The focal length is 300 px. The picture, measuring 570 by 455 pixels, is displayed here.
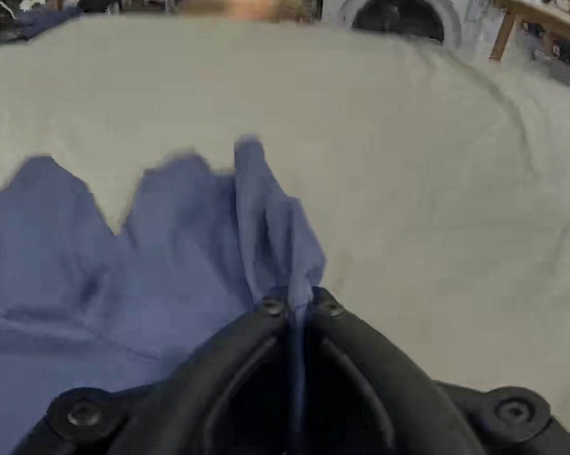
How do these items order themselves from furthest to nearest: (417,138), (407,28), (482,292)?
(407,28)
(417,138)
(482,292)

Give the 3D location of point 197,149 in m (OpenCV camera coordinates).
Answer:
(-0.090, -0.077, 0.293)

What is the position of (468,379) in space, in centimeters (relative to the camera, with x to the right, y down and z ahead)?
(11.9, 11.0, 16.6)

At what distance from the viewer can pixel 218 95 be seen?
35.9 centimetres

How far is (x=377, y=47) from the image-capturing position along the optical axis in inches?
19.82

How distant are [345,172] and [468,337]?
0.591ft

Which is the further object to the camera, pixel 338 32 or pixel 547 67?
pixel 547 67

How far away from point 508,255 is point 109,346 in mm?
300

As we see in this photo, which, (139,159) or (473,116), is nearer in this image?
(139,159)

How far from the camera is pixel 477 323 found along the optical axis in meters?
0.190

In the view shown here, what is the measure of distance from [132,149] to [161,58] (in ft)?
0.868

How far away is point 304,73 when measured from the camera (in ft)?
1.338

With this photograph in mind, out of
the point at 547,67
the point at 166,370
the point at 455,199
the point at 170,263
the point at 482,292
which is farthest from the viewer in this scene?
the point at 547,67

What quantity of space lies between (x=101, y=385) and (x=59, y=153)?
27.4cm

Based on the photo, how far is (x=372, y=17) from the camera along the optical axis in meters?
0.856

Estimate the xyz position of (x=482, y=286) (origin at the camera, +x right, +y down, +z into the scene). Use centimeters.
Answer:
(15.3, 5.5, 20.7)

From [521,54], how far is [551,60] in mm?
535

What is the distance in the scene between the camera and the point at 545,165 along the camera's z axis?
0.963 ft

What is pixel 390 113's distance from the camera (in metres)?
0.345

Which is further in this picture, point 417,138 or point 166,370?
point 417,138

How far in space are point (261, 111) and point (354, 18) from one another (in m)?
0.839

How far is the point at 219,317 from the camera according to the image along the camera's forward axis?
0.159m

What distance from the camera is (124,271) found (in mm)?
166
